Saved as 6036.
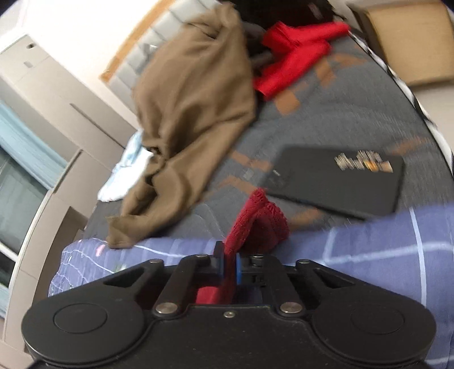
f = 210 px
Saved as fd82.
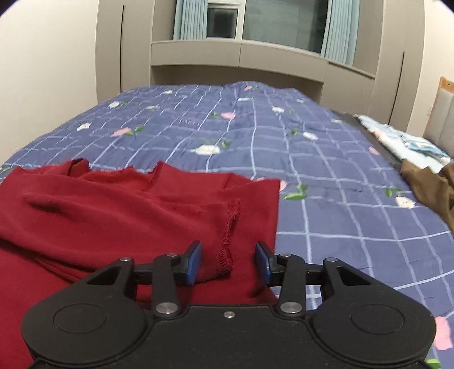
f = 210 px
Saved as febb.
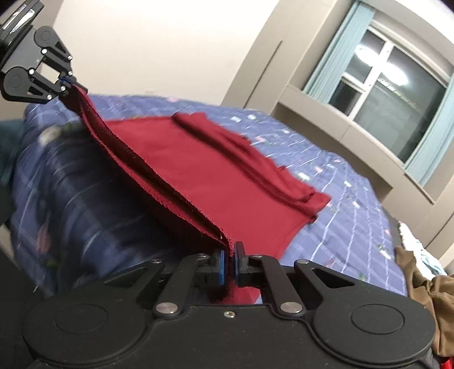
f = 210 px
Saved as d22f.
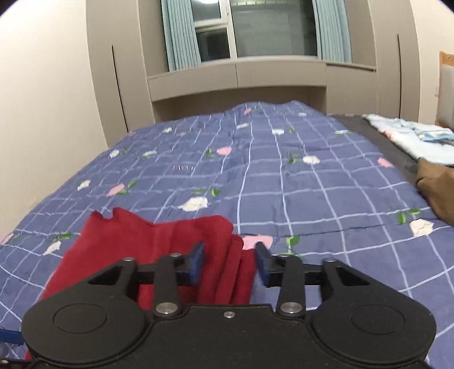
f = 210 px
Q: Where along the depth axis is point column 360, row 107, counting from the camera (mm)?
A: It's 1337 mm away.
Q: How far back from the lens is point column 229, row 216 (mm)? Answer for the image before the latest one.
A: It's 276 mm away.
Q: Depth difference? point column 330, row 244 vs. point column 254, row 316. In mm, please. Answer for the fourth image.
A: The gap is 168 mm.
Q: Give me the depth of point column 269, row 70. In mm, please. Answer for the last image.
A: The depth is 1301 mm.
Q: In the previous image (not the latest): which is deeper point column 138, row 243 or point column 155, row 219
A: Point column 155, row 219 is the more distant one.
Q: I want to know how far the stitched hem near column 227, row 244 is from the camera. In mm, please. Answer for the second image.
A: 164 mm or so.
